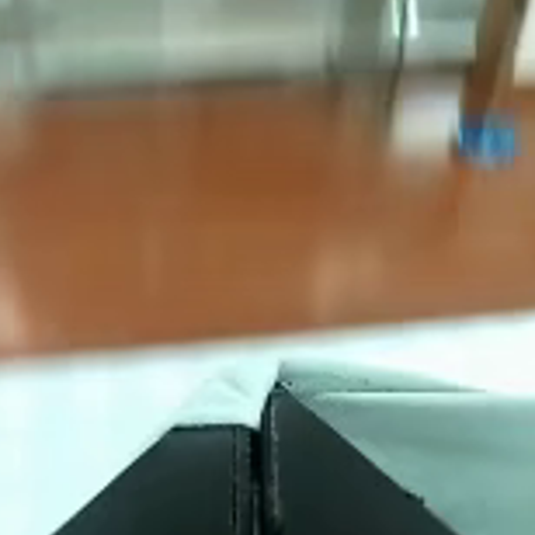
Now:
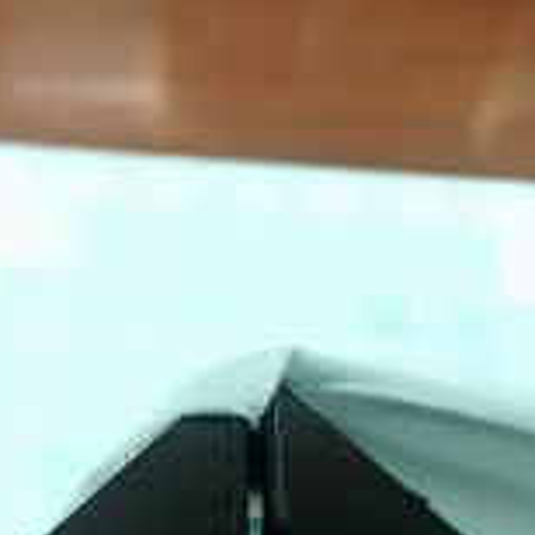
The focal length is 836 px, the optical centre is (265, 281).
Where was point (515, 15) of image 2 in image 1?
[290, 198]
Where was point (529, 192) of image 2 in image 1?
[320, 336]
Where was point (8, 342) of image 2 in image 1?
out of view
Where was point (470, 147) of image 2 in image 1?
[268, 307]
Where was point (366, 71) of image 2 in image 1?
[175, 259]
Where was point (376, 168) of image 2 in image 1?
[193, 336]
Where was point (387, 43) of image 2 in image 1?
[190, 234]
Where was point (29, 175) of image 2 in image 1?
out of view
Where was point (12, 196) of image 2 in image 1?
out of view
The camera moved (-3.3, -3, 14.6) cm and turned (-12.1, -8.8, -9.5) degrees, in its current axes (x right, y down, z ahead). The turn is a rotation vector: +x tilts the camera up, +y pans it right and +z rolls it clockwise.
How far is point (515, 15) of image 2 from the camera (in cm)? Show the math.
Same point in image 1: (290, 198)
Lens distortion: small
With the camera's turn undone = (290, 198) rotated by (12.1, 8.8, 9.5) degrees = (454, 27)
Shift in x = 454 - 515 = -61 px
Pixels from centre = 454 - 265 = 189 px
Depth = (focal length × move right - pixels from centre × move ahead) / shift = (836 × (-3.3) - 189 × 14.6) / (-61) = (-2758.8 - 2759.4) / (-61) = -5518.2 / (-61) = 90.5 cm
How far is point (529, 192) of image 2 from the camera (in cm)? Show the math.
Same point in image 1: (320, 336)
Lens distortion: small
With the camera's turn undone = (320, 336) rotated by (12.1, 8.8, 9.5) degrees = (457, 178)
Shift in x = 457 - 529 = -72 px
Pixels from centre = 457 - 265 = 192 px
Depth = (focal length × move right - pixels from centre × move ahead) / shift = (836 × (-3.3) - 192 × 14.6) / (-72) = (-2758.8 - 2803.2) / (-72) = -5562 / (-72) = 77.2 cm
